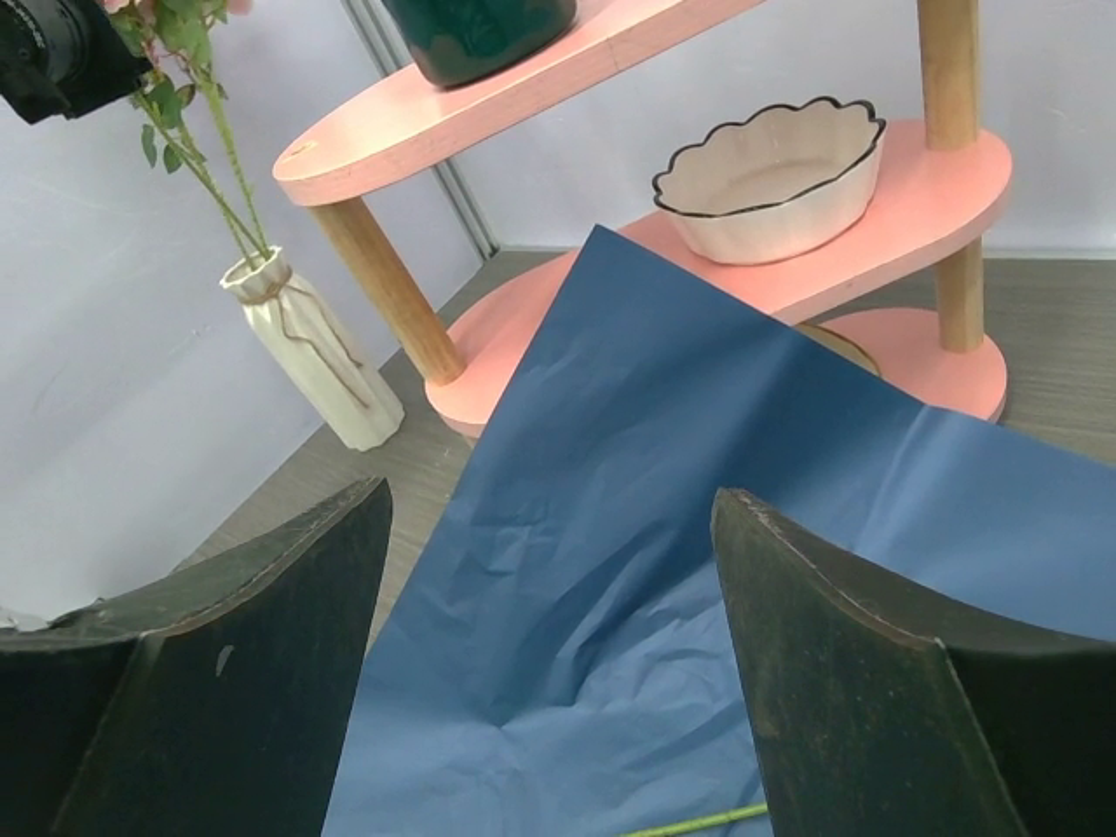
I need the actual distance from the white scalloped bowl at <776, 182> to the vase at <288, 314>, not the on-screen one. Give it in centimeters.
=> ~47.9 cm
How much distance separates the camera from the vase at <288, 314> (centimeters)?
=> ~68.5 cm
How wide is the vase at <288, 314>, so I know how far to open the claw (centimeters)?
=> ~7.5 cm
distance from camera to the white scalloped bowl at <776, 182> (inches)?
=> ~18.2 in
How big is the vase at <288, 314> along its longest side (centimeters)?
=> ~24.4 cm
